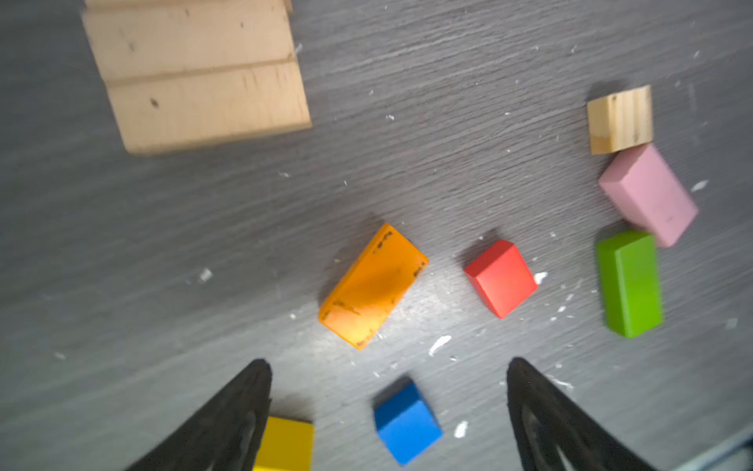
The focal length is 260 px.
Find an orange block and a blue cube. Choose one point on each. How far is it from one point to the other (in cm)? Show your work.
Orange block: pixel (373, 285), depth ≈ 13.5 cm
Blue cube: pixel (408, 421), depth ≈ 14.5 cm
Gap in the image plane ≈ 7.5 cm
Depth gap = 14.5 - 13.5 = 1.0 cm
Distance = sqrt(gap in the image plane^2 + depth gap^2) = sqrt(7.5^2 + 1.0^2) = 7.6 cm
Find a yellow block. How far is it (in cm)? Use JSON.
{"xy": [285, 444], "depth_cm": 13.1}
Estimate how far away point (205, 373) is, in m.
0.137
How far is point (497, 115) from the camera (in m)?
0.151
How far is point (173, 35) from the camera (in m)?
0.104
